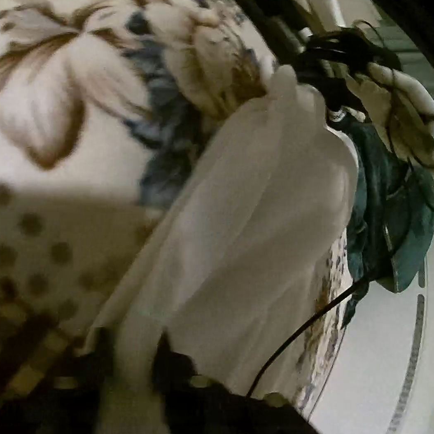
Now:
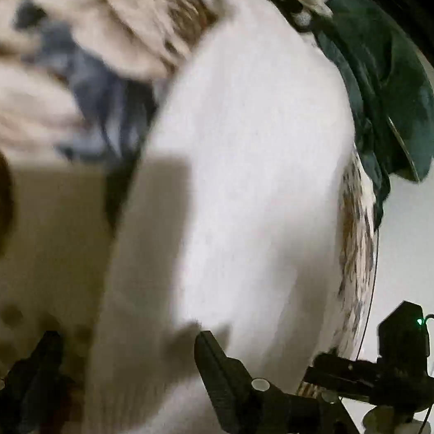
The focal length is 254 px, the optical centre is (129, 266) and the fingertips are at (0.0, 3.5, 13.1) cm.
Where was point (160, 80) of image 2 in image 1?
[209, 115]
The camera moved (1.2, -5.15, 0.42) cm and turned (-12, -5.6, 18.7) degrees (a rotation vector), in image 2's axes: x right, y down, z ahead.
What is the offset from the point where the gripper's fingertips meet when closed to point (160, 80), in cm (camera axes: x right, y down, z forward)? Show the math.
Match in image 1: (209, 115)
Lens distortion: too large to triangulate
Estimated depth ≈ 13.0 cm
Right of the camera ≈ 2.0 cm
Down from the camera ≈ -12.0 cm
From the fingertips = (right, down, depth) - fingertips = (2.0, -12.0, 13.0) - (0.0, 3.5, 13.1) = (2.0, -15.5, -0.1) cm
Would the fingertips close on that exact spot? no
